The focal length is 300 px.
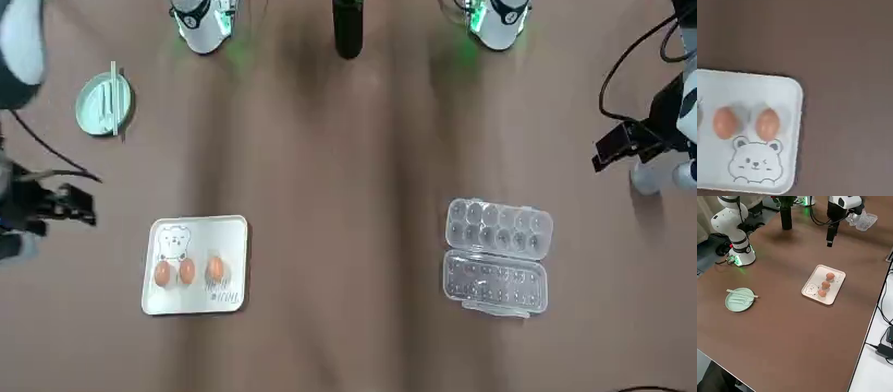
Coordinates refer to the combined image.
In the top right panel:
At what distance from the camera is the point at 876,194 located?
1.905ft

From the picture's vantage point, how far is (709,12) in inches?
21.17

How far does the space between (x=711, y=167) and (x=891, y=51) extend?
403 mm

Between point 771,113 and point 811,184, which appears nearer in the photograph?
point 771,113

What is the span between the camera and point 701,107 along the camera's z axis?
21.37 inches

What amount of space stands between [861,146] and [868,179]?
0.220 ft

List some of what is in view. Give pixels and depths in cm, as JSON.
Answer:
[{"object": "eggs", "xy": [725, 122], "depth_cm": 51.5}]

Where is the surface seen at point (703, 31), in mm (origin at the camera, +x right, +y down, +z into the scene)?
(-167, -120, 538)

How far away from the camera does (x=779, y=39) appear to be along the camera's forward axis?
0.55 meters

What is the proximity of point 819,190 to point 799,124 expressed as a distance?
5.33 inches

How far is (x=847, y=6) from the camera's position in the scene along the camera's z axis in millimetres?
559

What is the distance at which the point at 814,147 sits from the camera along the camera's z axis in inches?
22.30

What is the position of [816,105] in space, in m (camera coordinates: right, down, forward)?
(0.039, 0.015, 0.563)

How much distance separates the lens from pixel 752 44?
547mm

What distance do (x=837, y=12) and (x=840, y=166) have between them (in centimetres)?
28.8

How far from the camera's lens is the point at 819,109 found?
0.56 meters

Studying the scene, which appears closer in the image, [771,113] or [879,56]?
[771,113]
